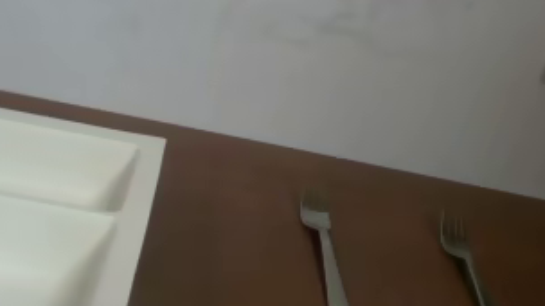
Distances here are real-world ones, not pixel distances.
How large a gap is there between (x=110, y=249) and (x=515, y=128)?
487mm

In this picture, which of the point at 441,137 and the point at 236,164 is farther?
the point at 441,137

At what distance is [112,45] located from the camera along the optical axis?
22.85 inches

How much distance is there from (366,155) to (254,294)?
0.294m

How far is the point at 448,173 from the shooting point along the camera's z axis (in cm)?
66.5

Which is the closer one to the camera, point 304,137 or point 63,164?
point 63,164

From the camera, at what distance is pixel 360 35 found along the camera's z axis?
23.47 inches

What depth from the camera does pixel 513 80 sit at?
0.626 m

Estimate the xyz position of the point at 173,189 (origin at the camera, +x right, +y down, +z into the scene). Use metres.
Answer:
(-0.086, 0.032, 0.496)

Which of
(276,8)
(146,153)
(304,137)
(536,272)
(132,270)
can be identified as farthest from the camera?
(304,137)

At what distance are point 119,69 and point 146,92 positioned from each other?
36 mm

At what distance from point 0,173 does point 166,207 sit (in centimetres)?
13.2

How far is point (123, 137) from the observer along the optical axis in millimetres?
449

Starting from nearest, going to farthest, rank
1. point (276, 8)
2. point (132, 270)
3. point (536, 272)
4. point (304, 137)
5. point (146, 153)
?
point (132, 270) < point (146, 153) < point (536, 272) < point (276, 8) < point (304, 137)

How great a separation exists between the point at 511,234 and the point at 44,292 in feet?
1.441

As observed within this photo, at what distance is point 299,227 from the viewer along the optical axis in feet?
1.608

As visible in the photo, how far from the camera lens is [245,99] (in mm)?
613

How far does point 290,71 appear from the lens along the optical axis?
0.606 m

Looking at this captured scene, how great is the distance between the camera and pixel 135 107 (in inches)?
23.93

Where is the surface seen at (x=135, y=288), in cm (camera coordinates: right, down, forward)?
(-8.9, 8.8, 36.6)

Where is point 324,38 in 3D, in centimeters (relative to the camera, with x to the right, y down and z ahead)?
(5.0, -11.2, 59.5)

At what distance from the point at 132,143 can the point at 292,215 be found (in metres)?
0.153

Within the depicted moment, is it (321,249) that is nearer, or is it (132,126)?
(321,249)
